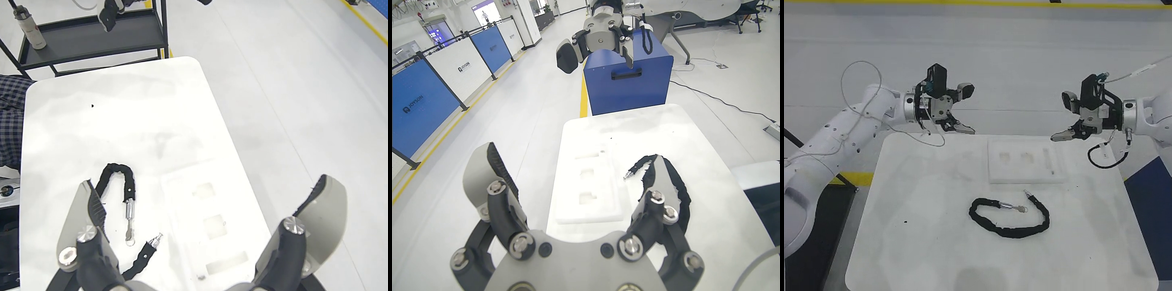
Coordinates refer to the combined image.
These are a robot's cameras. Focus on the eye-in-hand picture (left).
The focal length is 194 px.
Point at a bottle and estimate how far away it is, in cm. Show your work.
Location: (30, 31)
Endpoints: (17, 5), (41, 49)
Size in pixels = sqrt((41 - 17)**2 + (49 - 5)**2) = 50 px
Real size ~ 20.4 cm
Depth = focal length * real size / size in pixels = 194 * 20.4 / 50 = 79.2 cm
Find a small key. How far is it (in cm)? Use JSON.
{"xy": [130, 236], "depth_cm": 46.4}
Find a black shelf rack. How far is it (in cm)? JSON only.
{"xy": [86, 41], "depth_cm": 96.8}
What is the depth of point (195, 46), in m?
1.632
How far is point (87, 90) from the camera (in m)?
0.618
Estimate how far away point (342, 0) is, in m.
2.193
